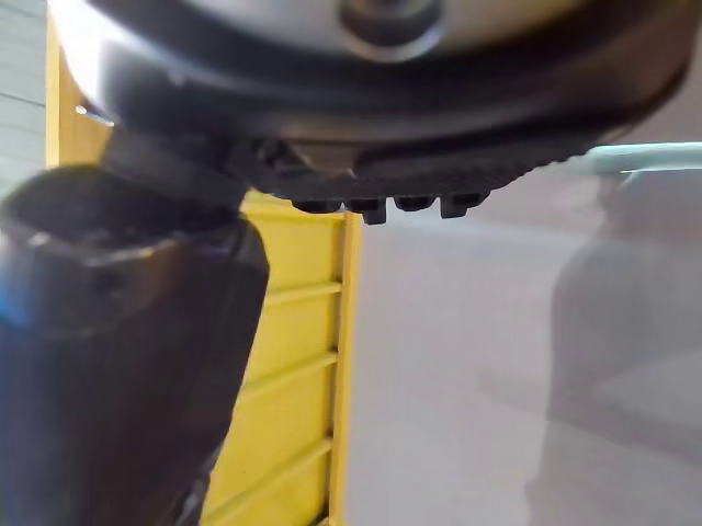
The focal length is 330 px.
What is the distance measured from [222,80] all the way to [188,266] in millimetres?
27

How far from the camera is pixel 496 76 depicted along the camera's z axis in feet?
0.153

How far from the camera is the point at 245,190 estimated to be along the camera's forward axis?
0.227 ft

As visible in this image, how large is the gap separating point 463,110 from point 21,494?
0.082 meters

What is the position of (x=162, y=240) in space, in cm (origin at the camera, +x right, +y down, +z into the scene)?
(-2.8, -0.4, 4.8)

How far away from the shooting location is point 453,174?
64 mm

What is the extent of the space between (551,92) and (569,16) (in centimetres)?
1.4

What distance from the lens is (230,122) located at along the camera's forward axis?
2.03 inches

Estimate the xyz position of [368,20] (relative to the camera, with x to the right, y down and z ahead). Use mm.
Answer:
(1, -31, 41)

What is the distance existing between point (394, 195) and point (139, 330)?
0.057 metres

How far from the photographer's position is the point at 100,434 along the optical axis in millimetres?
47

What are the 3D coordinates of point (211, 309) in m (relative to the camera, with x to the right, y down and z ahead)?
(-0.027, 0.007, 0.061)

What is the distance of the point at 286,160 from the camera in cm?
5.9

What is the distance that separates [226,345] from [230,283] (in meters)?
0.014

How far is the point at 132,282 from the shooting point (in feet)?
0.144

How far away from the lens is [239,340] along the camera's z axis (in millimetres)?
74

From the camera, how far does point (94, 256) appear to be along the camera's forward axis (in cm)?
4.1

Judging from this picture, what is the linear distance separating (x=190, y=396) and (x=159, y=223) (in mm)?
31
